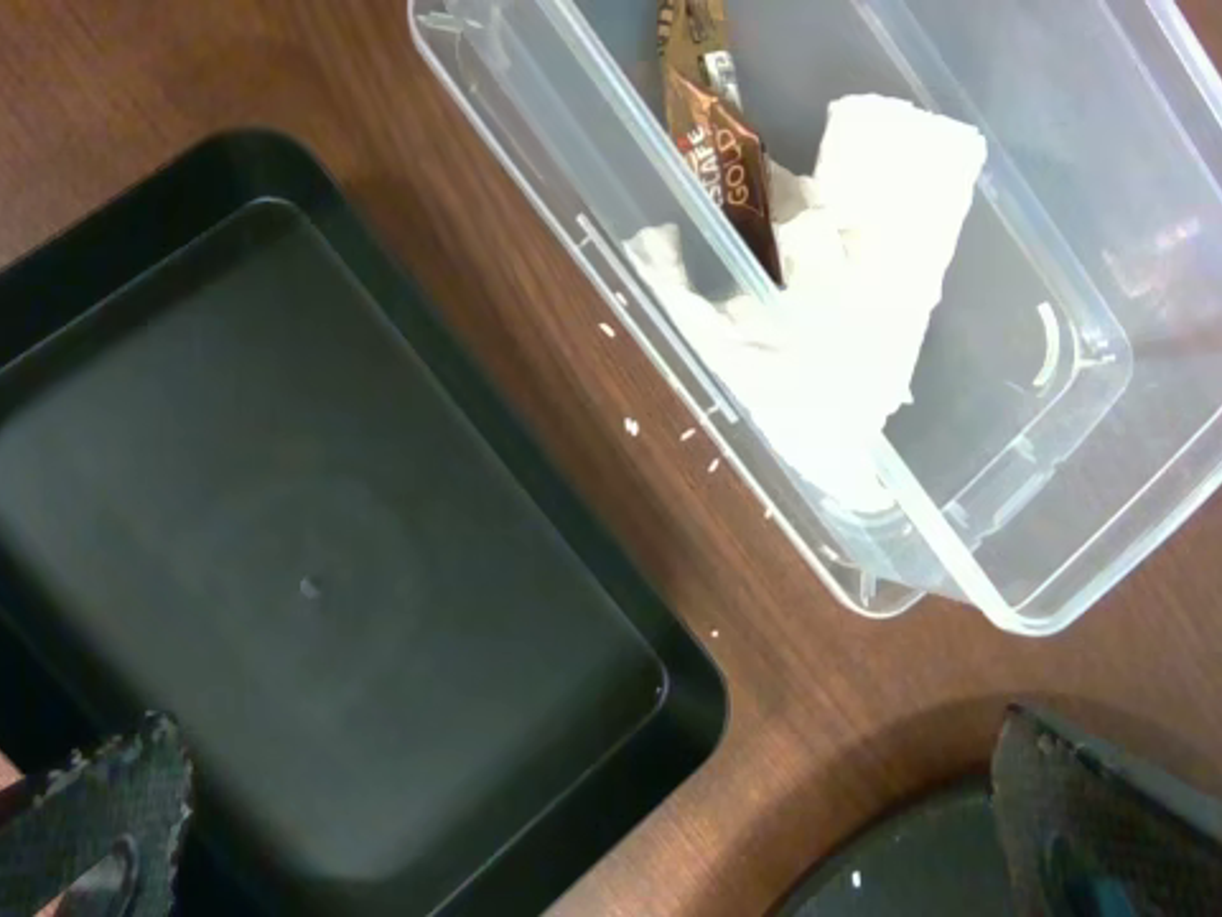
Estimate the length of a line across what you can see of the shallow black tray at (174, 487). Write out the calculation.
Real size ~ 19.3 cm
Edges: (25, 768), (494, 397)
Size in pixels = sqrt((494 - 25)**2 + (768 - 397)**2) = 598 px
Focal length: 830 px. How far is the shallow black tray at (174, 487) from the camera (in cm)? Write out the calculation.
Distance from the camera = focal length * real size / size in pixels = 830 * 19.3 / 598 = 26.8 cm
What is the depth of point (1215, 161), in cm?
29.9
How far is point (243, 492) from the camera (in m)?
0.303
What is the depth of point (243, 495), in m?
0.303
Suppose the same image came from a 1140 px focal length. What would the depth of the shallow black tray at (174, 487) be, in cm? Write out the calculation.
Distance from the camera = focal length * real size / size in pixels = 1140 * 19.3 / 598 = 36.8 cm
